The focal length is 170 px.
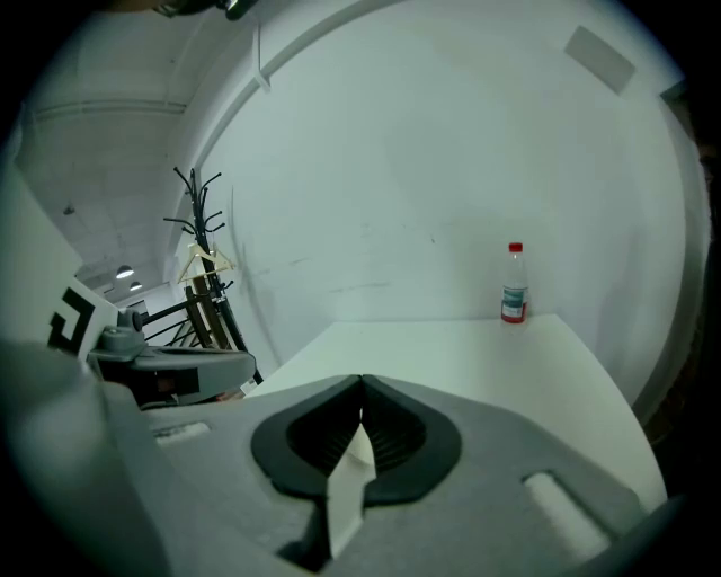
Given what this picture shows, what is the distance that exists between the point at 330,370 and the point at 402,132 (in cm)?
73.1

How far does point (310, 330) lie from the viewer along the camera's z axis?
847 millimetres

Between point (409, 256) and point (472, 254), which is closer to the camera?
point (472, 254)

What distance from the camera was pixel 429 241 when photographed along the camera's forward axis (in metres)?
0.480

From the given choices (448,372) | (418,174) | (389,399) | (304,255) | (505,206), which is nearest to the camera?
(389,399)

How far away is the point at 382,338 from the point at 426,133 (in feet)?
2.114

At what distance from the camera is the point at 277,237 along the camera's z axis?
76.8 cm

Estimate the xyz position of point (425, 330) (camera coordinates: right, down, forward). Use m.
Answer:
(0.201, 0.138, 0.503)

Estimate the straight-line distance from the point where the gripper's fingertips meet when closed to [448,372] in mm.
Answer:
325

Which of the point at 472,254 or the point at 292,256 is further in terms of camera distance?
the point at 292,256

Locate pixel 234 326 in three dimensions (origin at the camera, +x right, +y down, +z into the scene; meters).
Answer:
(-0.747, 0.236, 0.861)

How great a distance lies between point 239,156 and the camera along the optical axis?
75.6cm

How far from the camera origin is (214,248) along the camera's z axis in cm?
78.2

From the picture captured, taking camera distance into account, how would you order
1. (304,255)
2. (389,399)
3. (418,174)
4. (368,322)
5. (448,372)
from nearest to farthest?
(389,399)
(448,372)
(418,174)
(368,322)
(304,255)

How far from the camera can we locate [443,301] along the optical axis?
50.9 centimetres

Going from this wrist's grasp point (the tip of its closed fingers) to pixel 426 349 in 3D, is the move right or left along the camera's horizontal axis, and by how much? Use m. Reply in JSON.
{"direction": "right", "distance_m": 0.180}

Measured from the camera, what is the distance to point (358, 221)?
56.3cm

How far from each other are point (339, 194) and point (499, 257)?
55.4 cm

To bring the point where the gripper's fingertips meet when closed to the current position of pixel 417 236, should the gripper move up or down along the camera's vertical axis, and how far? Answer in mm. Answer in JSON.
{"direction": "up", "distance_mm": 207}

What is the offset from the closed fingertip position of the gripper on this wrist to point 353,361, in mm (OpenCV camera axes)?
(-14, 156, 346)

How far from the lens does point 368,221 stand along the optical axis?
54.7 centimetres

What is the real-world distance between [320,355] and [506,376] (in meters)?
0.491

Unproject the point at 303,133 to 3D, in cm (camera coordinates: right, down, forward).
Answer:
(-23.7, -63.4, 54.3)

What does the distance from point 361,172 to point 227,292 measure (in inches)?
57.92

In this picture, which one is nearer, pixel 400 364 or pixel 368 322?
pixel 400 364

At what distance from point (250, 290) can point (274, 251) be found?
43.0 cm

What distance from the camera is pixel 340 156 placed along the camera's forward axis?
0.515 meters
